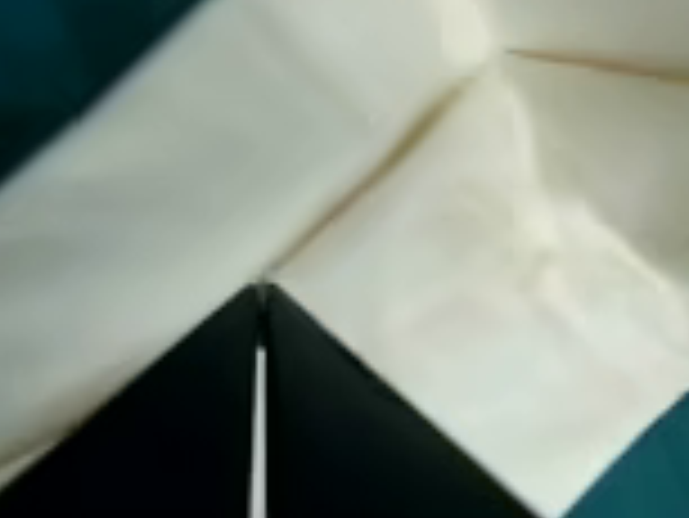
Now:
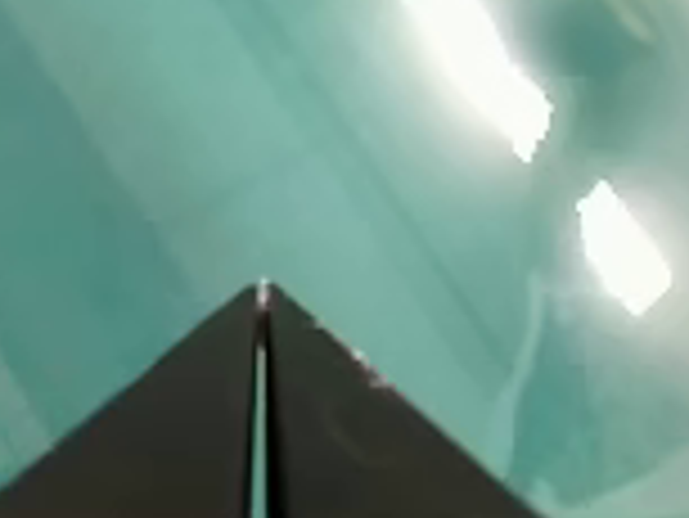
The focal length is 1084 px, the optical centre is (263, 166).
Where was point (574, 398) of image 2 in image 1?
out of view
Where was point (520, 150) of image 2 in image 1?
out of view
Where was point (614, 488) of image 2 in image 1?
out of view
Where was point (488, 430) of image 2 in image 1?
out of view
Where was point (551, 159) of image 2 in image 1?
out of view
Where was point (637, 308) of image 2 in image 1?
out of view
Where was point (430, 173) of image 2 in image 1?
out of view
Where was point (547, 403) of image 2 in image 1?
out of view
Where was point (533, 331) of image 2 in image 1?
out of view
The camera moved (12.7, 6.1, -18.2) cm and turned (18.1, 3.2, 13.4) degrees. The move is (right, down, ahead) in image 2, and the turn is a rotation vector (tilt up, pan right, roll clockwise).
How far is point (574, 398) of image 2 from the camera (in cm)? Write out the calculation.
Same point in image 1: out of view, so can't triangulate
Depth ~ 56.3 cm
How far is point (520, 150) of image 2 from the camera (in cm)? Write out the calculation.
Same point in image 1: out of view, so can't triangulate
Depth ~ 59.9 cm
